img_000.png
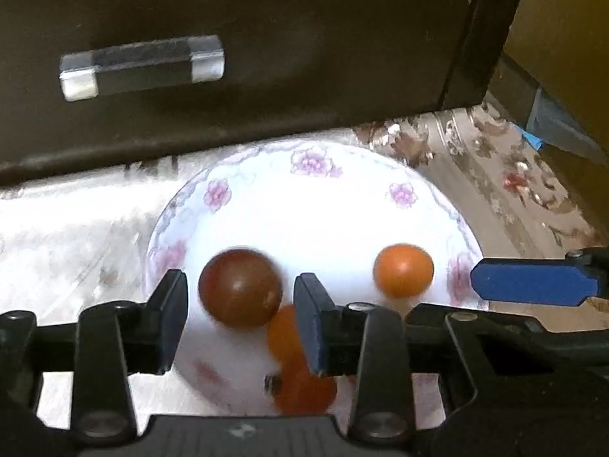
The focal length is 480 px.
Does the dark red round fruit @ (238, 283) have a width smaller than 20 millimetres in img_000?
No
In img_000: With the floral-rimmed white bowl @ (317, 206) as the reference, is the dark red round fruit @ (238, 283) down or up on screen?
Down
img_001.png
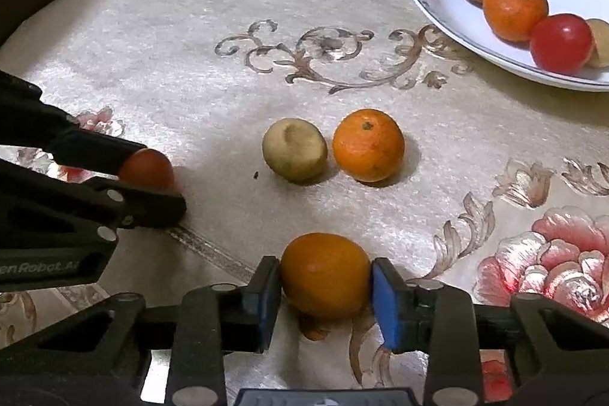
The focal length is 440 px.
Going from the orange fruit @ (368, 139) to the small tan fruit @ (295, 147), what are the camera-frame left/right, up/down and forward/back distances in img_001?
Left by 30 millimetres, down by 3 millimetres and forward by 8 millimetres
